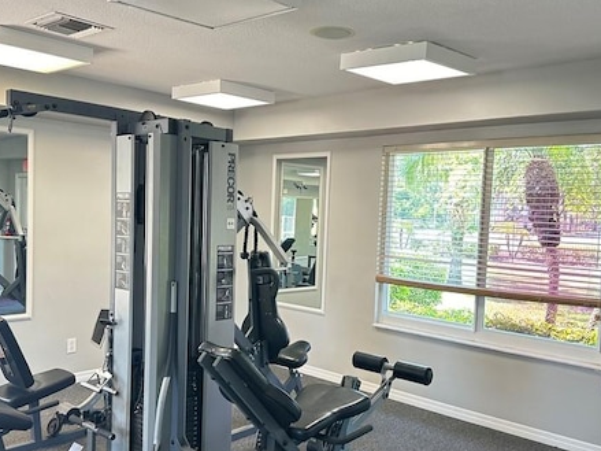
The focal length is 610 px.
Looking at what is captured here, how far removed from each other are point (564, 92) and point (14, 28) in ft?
10.5

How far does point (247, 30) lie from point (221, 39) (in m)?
0.24

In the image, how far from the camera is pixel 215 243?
321cm

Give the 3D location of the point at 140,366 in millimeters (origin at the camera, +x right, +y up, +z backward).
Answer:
(-832, -733, -3109)

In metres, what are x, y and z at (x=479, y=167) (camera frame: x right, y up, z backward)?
(1.29, 0.41, -4.53)

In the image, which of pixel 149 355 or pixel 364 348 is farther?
pixel 364 348

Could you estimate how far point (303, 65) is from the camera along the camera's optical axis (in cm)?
404

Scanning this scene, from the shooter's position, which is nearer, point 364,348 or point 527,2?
point 527,2

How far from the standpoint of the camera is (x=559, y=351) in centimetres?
419

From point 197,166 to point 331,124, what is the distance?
2048mm

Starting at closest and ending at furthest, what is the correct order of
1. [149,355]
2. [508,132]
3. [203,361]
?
[203,361], [149,355], [508,132]

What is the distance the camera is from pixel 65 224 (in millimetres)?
4839

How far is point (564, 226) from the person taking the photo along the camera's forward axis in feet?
13.6

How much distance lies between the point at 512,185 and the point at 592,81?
88 cm

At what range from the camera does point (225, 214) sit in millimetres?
3251

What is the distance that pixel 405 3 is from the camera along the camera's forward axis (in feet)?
9.34

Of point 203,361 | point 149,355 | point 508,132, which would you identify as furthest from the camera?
point 508,132

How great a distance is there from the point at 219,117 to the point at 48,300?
2.30 metres

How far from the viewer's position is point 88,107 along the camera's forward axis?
2.93 meters

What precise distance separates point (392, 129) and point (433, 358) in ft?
5.80

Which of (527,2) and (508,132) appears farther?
(508,132)

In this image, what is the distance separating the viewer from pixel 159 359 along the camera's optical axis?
3006mm

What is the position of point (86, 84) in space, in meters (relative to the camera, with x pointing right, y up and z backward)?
(-1.63, 1.07, -4.63)
